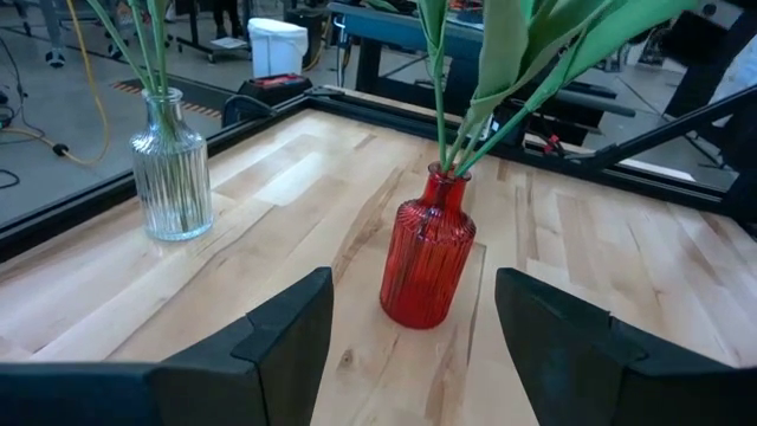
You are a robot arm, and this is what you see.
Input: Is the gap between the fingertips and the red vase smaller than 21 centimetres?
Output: Yes.
